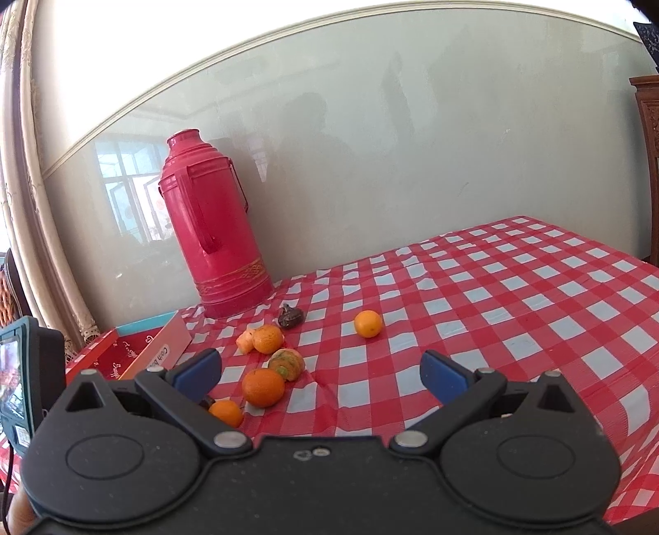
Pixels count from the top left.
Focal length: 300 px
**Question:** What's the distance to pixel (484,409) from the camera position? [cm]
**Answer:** Pixel (484,409) sits about 6.9 centimeters away.

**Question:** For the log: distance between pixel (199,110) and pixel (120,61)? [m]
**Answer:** approx 0.333 meters

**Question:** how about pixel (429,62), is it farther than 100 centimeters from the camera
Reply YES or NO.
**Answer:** NO

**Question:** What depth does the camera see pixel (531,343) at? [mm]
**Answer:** Estimated at 233 millimeters.

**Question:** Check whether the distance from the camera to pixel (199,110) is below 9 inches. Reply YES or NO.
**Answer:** NO

